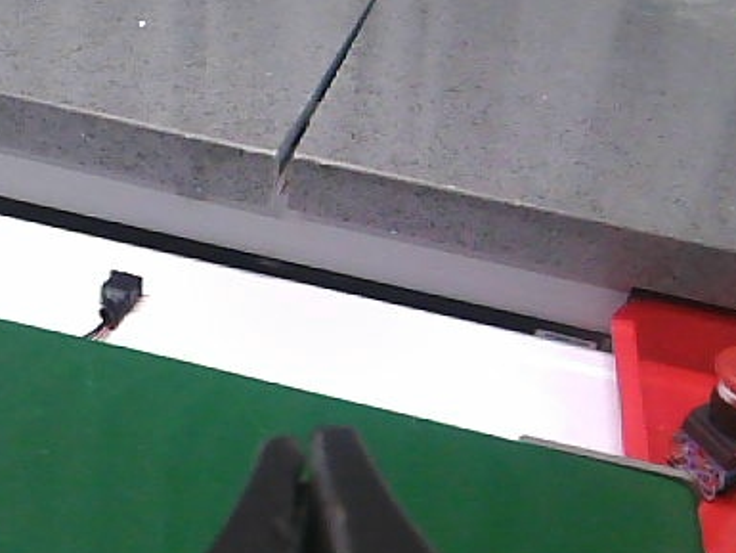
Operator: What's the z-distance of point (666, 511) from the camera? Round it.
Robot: 40 centimeters.
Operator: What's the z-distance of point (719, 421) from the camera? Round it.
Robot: 49 centimeters.
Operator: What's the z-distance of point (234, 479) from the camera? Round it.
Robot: 38 centimeters.
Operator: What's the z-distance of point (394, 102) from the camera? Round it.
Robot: 63 centimeters.
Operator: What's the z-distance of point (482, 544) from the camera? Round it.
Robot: 38 centimeters.
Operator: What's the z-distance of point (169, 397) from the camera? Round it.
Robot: 41 centimeters.
